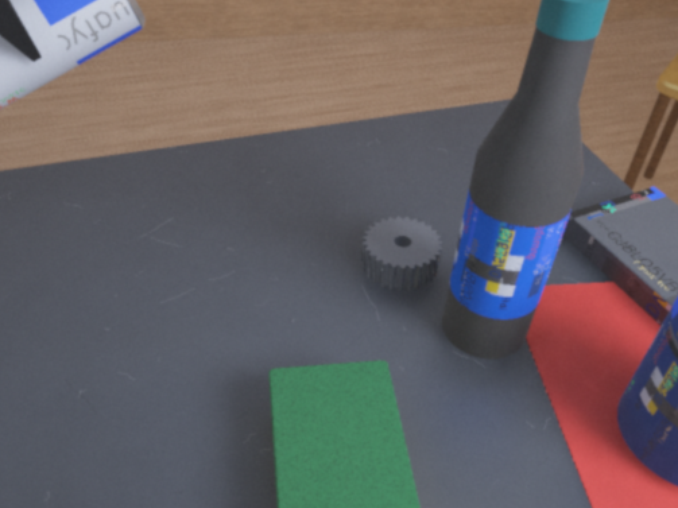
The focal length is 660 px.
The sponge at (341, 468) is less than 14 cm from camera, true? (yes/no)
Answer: no
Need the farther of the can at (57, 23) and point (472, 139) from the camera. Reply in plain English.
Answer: Point (472, 139) sits farther back.
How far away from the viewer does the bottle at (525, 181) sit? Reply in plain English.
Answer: 35.6 cm.
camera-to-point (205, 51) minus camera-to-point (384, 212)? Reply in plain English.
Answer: The gap is 200.6 cm.
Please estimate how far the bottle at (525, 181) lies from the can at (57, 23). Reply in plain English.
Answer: They're about 28.0 cm apart.
